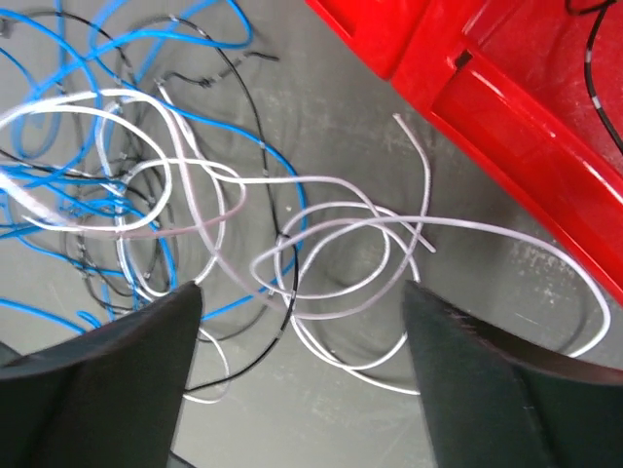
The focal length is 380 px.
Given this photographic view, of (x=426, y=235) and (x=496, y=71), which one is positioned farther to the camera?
(x=426, y=235)

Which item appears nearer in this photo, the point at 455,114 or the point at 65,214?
the point at 455,114

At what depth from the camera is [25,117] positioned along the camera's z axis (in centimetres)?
22.9

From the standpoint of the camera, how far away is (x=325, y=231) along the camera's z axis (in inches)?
6.85

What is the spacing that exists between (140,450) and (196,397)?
15.0 cm

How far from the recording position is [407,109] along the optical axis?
0.148 metres

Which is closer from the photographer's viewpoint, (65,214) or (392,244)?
(392,244)

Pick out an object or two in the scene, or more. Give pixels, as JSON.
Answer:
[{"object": "black wire", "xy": [284, 323]}]

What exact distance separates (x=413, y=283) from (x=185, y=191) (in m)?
0.124

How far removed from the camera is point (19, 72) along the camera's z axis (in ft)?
0.727

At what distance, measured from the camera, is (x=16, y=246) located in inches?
10.41

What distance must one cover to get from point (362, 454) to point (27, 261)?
254 millimetres

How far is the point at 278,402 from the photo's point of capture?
0.687 feet

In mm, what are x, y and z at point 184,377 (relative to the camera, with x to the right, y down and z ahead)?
(-42, 47, 127)

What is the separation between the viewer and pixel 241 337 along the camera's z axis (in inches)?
8.18

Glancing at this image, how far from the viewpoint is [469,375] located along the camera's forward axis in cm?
8.9

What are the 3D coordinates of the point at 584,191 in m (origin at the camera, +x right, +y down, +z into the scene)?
(0.070, -0.012, 0.096)

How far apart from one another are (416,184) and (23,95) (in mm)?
234
